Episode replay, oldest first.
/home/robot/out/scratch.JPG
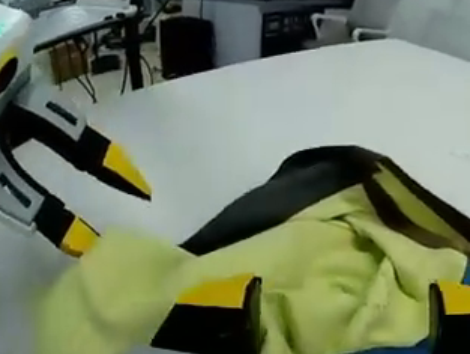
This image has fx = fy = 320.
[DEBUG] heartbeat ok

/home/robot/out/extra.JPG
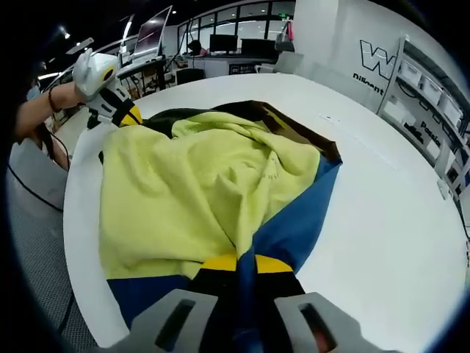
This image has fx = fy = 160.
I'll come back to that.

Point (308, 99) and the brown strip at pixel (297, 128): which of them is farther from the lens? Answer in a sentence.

Point (308, 99), it's more distant.

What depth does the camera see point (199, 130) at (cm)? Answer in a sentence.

Point (199, 130) sits about 21.1 cm away.

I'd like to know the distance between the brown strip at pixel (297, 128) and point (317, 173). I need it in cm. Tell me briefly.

Around 8.5 cm.

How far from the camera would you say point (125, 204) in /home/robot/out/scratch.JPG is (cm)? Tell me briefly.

Looks like 29.1 cm.

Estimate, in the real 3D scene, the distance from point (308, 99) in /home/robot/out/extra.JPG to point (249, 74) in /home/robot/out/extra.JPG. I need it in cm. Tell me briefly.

Looks like 36.1 cm.

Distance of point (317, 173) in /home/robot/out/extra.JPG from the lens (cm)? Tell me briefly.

Roughly 16.8 cm.

